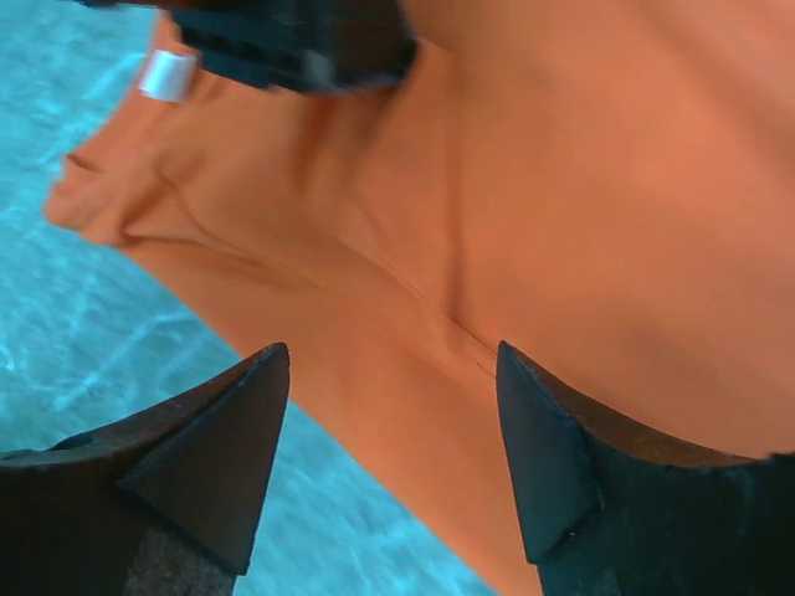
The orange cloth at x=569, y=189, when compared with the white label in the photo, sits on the right.
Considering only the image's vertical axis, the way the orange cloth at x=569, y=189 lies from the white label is down.
